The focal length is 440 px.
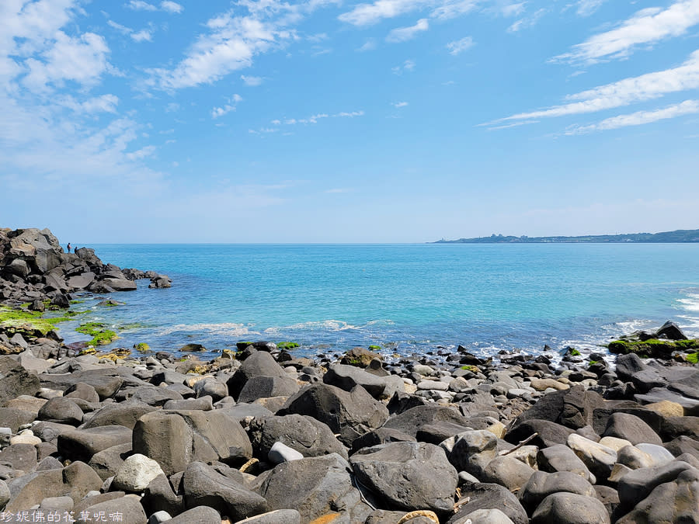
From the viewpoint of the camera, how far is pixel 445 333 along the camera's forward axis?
2516cm

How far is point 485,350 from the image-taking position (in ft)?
69.5

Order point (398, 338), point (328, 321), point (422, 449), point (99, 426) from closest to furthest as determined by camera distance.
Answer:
1. point (422, 449)
2. point (99, 426)
3. point (398, 338)
4. point (328, 321)

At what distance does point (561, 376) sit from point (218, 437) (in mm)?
13793

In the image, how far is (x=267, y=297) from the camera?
40.5 meters

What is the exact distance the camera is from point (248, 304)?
3591 centimetres

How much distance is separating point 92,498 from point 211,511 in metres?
1.50

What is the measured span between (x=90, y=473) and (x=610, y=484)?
6.33m

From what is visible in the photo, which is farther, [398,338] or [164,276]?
[164,276]

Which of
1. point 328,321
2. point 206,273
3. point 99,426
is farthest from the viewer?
point 206,273

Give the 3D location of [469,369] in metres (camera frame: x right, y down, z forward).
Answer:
(4.67, 4.20, 17.03)

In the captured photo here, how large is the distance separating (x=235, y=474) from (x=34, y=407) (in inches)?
219

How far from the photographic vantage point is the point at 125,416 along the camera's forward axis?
7004 millimetres

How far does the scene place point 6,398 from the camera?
873cm

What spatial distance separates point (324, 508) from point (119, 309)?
33.0m

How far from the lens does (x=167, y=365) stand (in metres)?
17.1

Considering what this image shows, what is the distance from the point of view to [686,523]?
3.89 meters

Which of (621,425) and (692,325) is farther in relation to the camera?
(692,325)

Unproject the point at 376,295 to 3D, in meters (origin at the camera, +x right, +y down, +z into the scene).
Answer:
(2.59, 3.23, 42.34)

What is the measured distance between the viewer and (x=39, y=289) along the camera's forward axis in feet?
128

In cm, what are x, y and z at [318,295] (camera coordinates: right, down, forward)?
(-295, 321, 4200)

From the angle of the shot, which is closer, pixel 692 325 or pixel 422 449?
pixel 422 449

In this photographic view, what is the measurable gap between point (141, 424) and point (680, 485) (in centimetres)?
601
